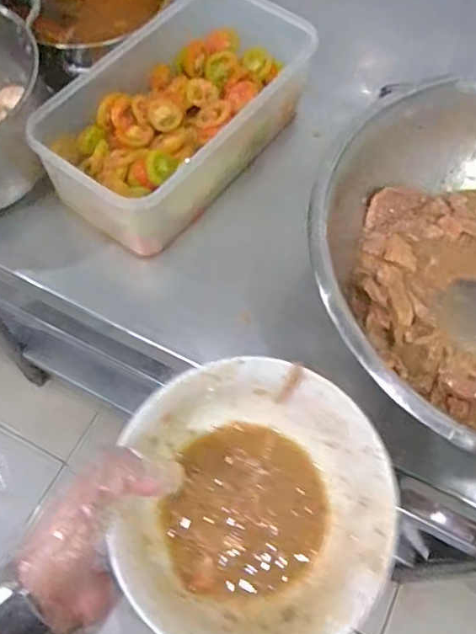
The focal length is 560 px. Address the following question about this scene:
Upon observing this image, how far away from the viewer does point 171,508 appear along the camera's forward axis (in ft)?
1.202

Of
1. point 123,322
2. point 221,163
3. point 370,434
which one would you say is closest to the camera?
point 370,434

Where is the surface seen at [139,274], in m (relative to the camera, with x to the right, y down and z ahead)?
(-0.104, -0.044, 0.584)

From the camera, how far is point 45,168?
0.563 metres

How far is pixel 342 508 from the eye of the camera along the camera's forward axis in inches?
14.72

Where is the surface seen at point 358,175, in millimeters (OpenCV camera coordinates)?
(110, -129, 508)

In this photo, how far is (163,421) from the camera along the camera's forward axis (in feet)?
1.177

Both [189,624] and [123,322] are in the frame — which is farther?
[123,322]

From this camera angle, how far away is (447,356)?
1.586 ft

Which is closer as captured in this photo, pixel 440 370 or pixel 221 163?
pixel 440 370

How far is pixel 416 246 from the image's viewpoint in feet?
1.750

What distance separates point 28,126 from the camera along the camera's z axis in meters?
0.509

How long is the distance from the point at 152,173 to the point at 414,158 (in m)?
0.263

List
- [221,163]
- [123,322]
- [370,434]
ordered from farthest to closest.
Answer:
1. [123,322]
2. [221,163]
3. [370,434]

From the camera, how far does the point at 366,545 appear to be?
1.121 ft

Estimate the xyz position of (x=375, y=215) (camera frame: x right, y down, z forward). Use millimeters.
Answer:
(134, -98, 544)

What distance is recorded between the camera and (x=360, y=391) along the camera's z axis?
520mm

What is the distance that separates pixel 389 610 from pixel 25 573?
3.903ft

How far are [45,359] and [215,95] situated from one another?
35.47 inches

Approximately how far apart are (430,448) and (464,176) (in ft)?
0.924

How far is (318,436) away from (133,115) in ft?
1.357

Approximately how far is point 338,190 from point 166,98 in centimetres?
25.4

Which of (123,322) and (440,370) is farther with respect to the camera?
(123,322)
